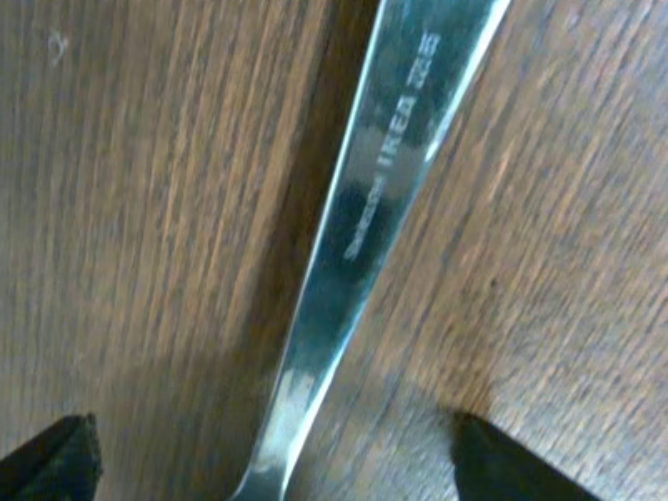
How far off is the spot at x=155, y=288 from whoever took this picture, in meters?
0.094 m
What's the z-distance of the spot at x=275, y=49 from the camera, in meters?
0.076 m
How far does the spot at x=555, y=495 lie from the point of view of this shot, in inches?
2.7 in
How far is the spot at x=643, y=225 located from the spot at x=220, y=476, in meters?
0.089 m
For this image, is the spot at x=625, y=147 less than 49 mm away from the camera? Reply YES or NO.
NO
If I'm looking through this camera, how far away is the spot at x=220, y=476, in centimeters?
11.0 cm
